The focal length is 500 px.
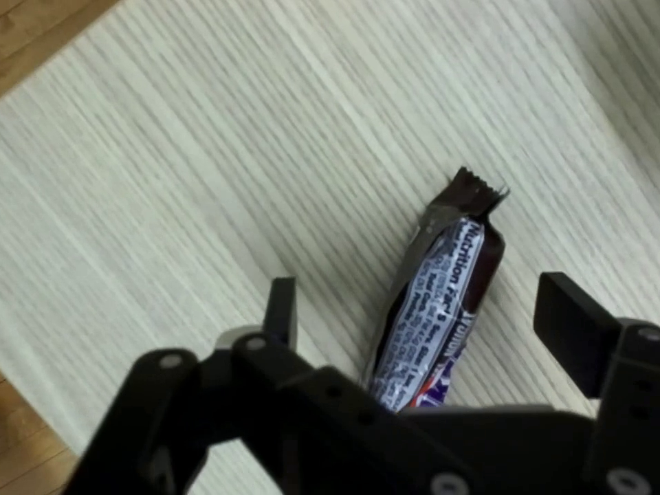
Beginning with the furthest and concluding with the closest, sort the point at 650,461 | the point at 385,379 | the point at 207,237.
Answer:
the point at 207,237 → the point at 385,379 → the point at 650,461

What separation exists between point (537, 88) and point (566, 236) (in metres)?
0.05

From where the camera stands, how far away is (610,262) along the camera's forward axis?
0.618 ft

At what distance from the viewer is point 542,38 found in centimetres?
17.4

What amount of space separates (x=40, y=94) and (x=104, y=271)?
64mm

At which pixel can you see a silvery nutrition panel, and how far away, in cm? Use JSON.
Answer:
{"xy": [436, 303], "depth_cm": 15.3}

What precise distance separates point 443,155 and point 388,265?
0.04m

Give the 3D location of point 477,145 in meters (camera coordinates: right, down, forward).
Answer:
(0.052, -0.036, 0.179)

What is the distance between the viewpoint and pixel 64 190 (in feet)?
0.58

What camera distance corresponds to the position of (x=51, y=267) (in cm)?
18.2

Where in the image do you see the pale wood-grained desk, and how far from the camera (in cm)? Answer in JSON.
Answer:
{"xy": [120, 207], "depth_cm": 17.9}

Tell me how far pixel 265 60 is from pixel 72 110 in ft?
0.23

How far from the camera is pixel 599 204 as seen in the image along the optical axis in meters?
0.18

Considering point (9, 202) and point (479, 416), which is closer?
point (479, 416)

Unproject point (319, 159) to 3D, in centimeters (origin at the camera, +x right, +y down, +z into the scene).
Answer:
(-0.4, -3.1, 17.8)

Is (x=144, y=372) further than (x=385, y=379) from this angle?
No

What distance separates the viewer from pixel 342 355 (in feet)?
0.63

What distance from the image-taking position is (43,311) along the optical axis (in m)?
0.18

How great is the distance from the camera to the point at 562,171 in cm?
18.2
